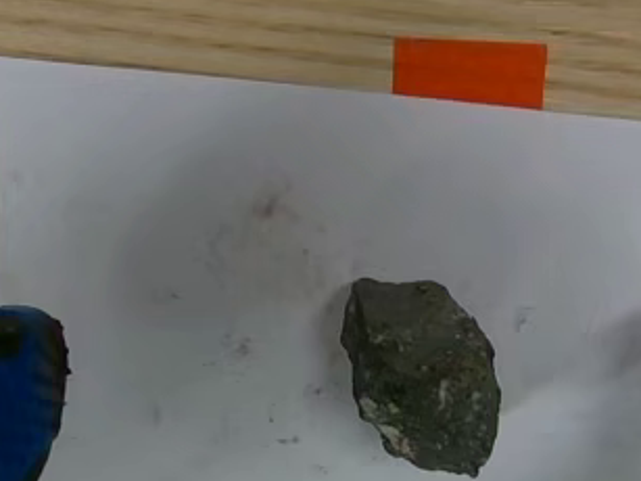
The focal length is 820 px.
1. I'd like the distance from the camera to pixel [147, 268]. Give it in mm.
Depth: 124 mm.
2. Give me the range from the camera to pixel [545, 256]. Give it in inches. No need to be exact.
That's 5 in.
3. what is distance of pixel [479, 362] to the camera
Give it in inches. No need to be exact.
Approximately 4 in.
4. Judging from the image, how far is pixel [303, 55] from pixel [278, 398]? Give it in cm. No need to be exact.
That's roughly 5 cm.
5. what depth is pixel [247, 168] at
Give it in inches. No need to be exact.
Somewhere near 5 in.
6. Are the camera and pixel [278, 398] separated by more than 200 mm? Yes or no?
No.
